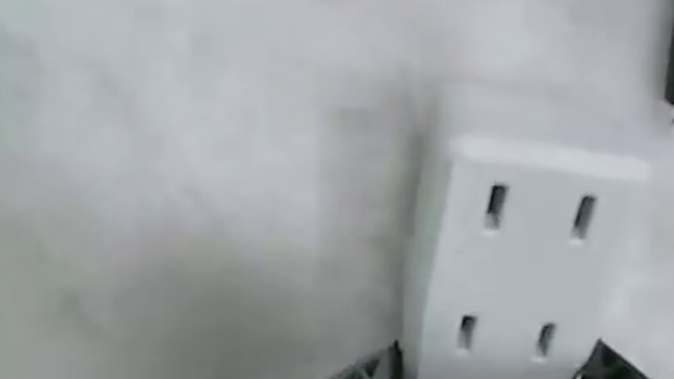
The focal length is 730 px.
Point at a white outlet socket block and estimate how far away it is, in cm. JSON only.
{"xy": [532, 179], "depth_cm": 9.6}
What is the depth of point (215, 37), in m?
0.095
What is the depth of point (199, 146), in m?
0.104
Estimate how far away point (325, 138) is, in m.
0.104
